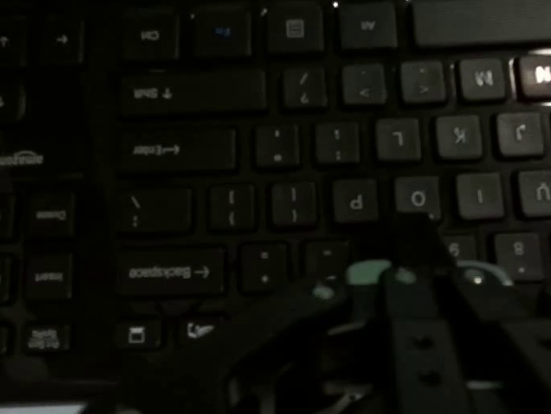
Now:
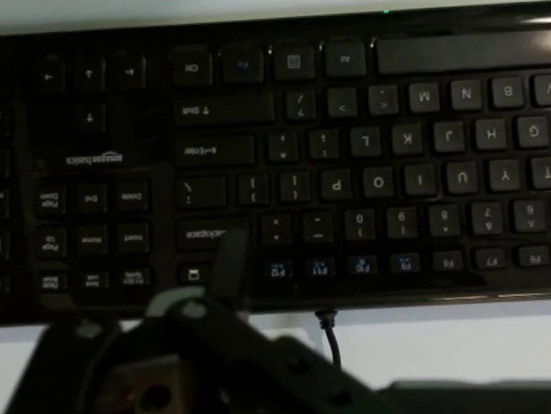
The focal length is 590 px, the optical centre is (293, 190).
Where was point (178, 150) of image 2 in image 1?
[125, 149]
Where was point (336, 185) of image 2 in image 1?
[356, 202]
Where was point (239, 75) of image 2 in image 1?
[217, 46]
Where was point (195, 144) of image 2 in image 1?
[149, 141]
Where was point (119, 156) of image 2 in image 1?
[38, 157]
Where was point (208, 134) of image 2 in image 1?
[169, 127]
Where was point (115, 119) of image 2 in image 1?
[36, 105]
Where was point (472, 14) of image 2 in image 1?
out of view
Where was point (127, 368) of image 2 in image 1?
on the gripper
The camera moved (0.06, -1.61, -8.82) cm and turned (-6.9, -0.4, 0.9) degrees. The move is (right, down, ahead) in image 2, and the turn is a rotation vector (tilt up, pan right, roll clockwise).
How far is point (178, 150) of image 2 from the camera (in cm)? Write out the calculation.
Same point in image 1: (125, 149)
Lens distortion: small
Corrected for the turn = (125, 149) rotated by (6.9, 0.4, -0.9) degrees = (126, 79)
Shift in y = 79 - 150 = -71 px
Pixels from centre = 79 - 190 = -111 px
Depth = (focal length * move down - pixels from centre * move ahead) / shift = (590 * (-1.61) - (-111) * (-8.82)) / (-71) = (-949.9 - 979.02) / (-71) = -1928.92 / (-71) = 27.2 cm
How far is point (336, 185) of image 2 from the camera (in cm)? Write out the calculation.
Same point in image 1: (356, 202)
Lens distortion: small
Corrected for the turn = (356, 202) rotated by (6.9, 0.4, -0.9) degrees = (360, 130)
Shift in y = 130 - 185 = -55 px
Pixels from centre = 130 - 190 = -60 px
Depth = (focal length * move down - pixels from centre * move ahead) / shift = (590 * (-1.61) - (-60) * (-8.82)) / (-55) = (-949.9 - 529.2) / (-55) = -1479.1 / (-55) = 26.9 cm
